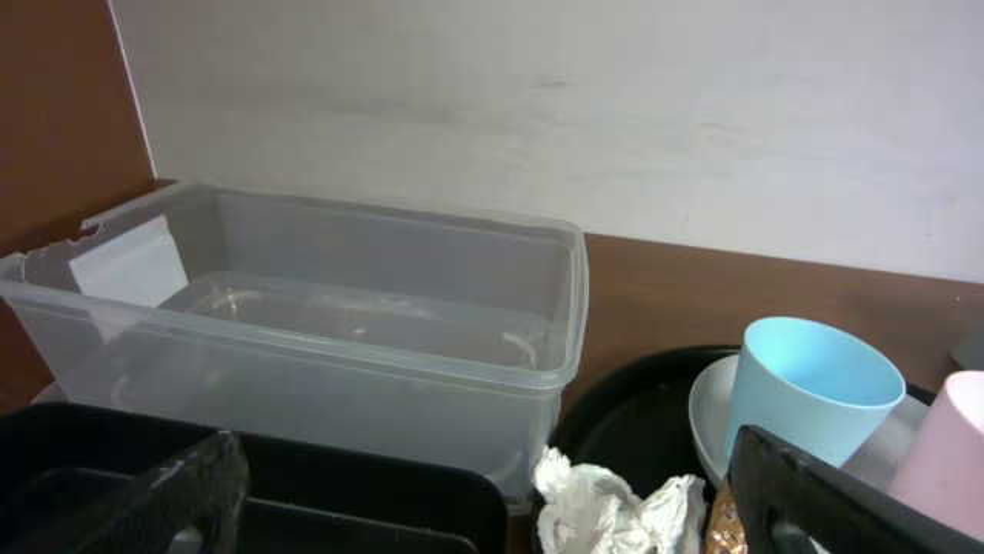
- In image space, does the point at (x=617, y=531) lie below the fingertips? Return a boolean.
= True
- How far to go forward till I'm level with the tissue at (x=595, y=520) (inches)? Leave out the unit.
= 3.3
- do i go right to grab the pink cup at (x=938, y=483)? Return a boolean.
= True
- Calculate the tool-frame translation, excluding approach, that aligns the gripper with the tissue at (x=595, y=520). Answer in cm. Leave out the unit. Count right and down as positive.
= +4.7, +12.7
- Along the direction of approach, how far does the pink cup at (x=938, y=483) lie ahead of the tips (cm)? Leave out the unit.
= 10.7
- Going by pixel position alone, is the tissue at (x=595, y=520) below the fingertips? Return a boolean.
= True
